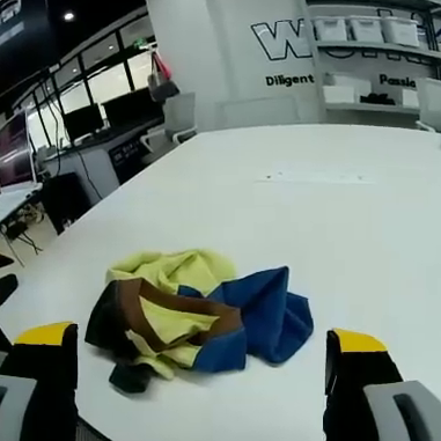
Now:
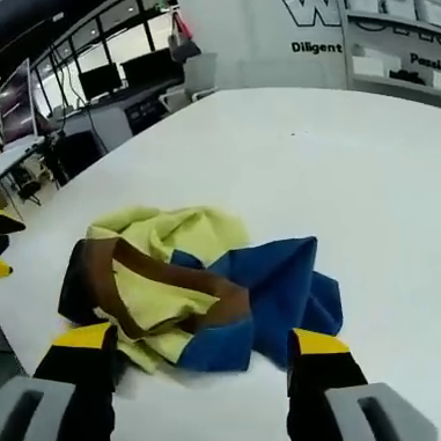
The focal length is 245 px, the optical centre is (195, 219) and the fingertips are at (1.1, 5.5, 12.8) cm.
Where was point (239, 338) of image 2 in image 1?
[236, 345]
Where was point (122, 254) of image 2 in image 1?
[145, 290]
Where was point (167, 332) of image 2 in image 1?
[181, 345]
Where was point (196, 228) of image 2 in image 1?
[193, 266]
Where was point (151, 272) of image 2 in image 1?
[166, 303]
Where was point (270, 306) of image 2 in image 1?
[257, 320]
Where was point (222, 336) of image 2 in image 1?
[223, 345]
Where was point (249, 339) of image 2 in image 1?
[243, 345]
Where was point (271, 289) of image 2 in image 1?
[256, 308]
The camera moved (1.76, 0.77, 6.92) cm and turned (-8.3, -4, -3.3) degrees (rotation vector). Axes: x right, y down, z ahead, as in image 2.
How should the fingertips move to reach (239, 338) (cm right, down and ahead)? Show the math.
In image 1: (236, 345)
Lens distortion: too large to triangulate
Estimated depth ≈ 16.0 cm
Right of the camera ≈ 3.2 cm
Down from the camera ≈ 8.6 cm
Offset = (right, down, depth) - fingertips = (3.2, 8.6, 16.0) - (1.1, 5.5, 12.8) = (2.1, 3.1, 3.2) cm
Is that point where the fingertips would close? no
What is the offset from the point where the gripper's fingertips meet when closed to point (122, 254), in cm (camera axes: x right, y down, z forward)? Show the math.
In image 1: (145, 290)
Lens distortion: small
With the camera's turn undone = (145, 290) rotated by (8.3, 4, 3.3) degrees = (161, 250)
Parallax in x = 161 - 122 = 39 px
Pixels from centre = 161 - 195 = -34 px
Depth = (focal length * move right - pixels from centre * move ahead) / parallax = (245 * 1.76 - (-34) * 6.92) / 39 = (431.2 - (-235.28)) / 39 = 666.48 / 39 = 17.1 cm
Right of the camera ≈ -5.3 cm
Down from the camera ≈ 2.5 cm
Offset = (right, down, depth) - fingertips = (-5.3, 2.5, 17.1) - (1.1, 5.5, 12.8) = (-6.4, -3.0, 4.3) cm
Is that point where the fingertips would close? no
